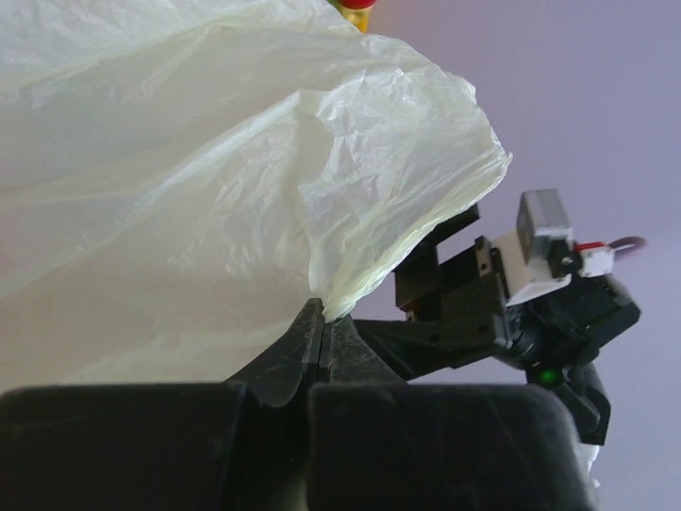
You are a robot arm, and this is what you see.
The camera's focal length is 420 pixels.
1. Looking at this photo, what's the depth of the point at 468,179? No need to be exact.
Roughly 21cm.
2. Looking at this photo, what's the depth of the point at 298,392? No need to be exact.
Roughly 7cm.
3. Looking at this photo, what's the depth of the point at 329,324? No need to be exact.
Roughly 12cm.
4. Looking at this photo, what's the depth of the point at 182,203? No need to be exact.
Roughly 25cm.
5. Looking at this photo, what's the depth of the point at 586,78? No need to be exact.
Roughly 58cm.
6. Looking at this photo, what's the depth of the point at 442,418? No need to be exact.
Roughly 3cm.
